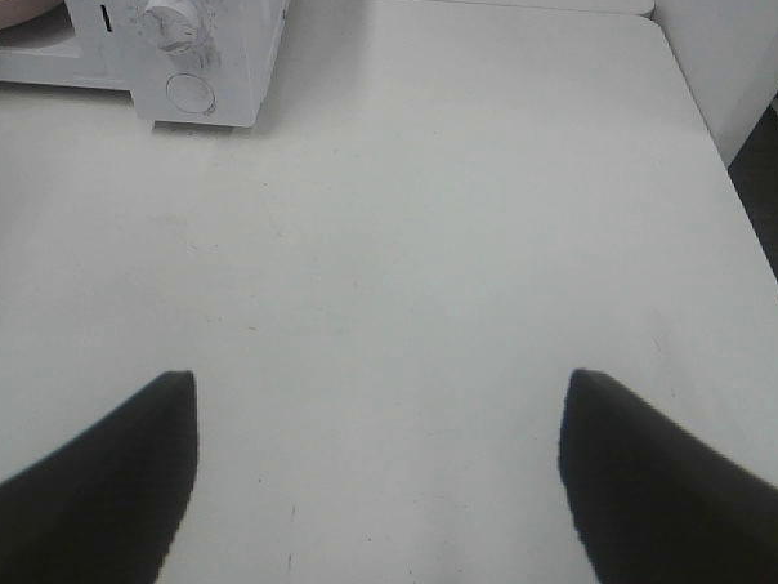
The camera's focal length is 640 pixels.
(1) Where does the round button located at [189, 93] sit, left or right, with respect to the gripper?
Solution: I'm going with left.
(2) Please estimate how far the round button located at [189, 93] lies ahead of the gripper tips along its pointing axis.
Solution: The round button located at [189, 93]: 40.3 centimetres.
